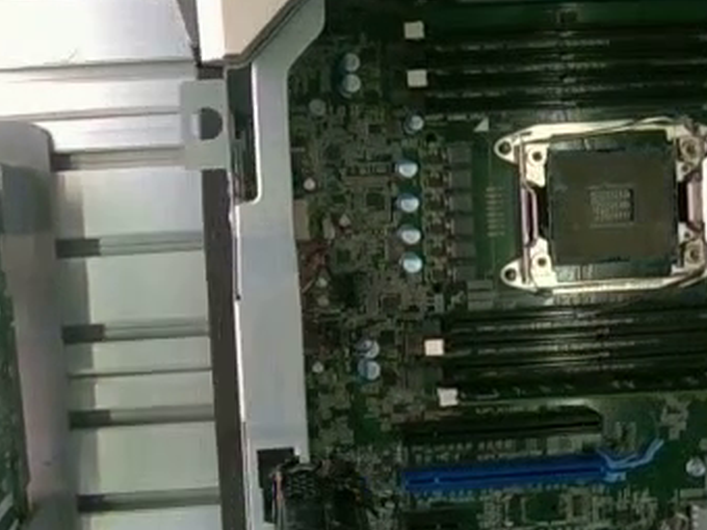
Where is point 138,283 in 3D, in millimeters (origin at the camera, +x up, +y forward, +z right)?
(-9, 371, -99)

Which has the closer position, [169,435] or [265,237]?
[265,237]

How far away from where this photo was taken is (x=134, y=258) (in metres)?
0.370

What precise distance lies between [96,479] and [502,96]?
25.4 cm

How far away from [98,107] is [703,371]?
29.8 centimetres

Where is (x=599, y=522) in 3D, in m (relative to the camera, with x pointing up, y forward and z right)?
(-0.117, 0.382, 0.111)

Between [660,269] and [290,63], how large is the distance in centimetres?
22.5

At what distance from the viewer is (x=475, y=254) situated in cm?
36.4

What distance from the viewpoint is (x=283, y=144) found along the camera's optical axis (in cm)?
22.3

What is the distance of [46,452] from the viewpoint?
0.365 meters

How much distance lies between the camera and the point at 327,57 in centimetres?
35.6

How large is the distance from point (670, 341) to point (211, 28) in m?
0.263

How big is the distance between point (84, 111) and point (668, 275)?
0.897 ft

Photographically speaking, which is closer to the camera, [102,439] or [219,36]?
[219,36]

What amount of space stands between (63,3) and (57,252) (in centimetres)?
11.4

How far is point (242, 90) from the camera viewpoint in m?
0.222

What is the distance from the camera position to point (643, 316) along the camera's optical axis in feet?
1.238

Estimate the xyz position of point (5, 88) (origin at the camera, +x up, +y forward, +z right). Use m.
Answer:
(0.081, 0.359, -0.159)

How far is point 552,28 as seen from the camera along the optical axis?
365 millimetres

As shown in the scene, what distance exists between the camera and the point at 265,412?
0.211 metres
